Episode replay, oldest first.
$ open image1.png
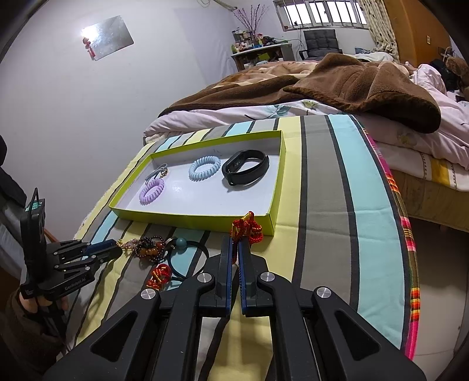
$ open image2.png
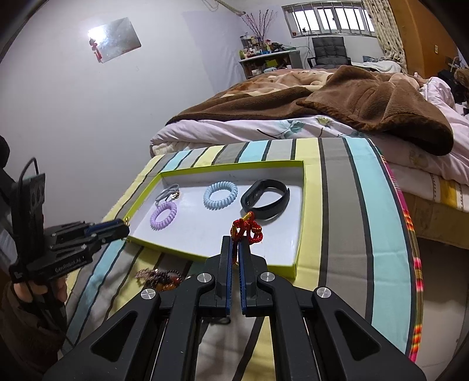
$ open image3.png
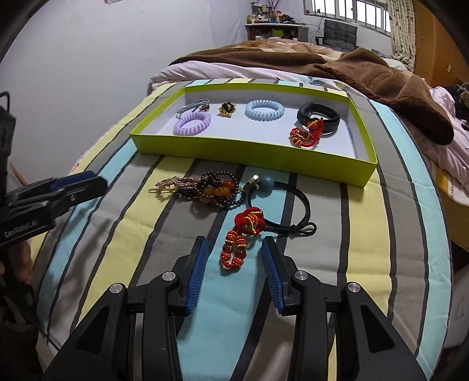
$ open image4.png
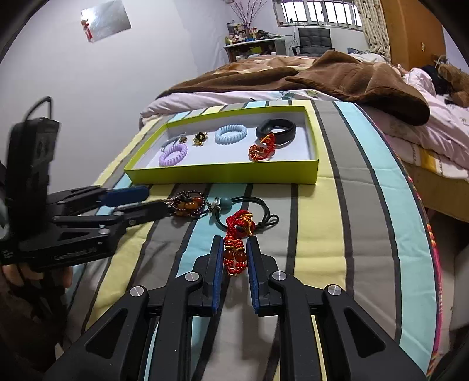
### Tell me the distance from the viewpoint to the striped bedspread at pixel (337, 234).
14 centimeters

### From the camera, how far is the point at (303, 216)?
16 centimeters

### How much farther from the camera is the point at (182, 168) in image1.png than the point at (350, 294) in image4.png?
21 centimeters

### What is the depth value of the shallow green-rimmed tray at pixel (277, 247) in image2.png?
19 centimeters

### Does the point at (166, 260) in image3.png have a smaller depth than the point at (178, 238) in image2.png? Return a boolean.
true

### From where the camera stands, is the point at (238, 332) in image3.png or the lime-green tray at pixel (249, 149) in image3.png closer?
the point at (238, 332) in image3.png

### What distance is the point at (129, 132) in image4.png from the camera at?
122 centimeters

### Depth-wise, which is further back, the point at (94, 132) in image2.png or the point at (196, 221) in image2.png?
the point at (94, 132) in image2.png

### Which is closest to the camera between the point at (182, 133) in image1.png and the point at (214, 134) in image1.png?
the point at (214, 134) in image1.png

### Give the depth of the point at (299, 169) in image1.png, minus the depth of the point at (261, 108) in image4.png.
-6 centimeters

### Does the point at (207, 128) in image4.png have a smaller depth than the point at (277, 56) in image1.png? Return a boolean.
true

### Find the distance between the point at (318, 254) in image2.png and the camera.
17 centimeters

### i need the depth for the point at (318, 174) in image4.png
19 centimeters

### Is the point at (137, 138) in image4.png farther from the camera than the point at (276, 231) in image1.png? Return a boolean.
true

